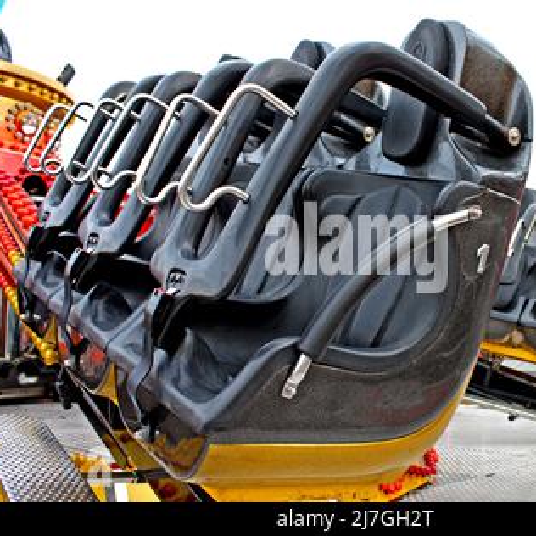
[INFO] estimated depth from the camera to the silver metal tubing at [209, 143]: 9.3 ft.
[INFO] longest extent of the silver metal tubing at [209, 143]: 1.1 ft.
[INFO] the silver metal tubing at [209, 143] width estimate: 0.6 ft.
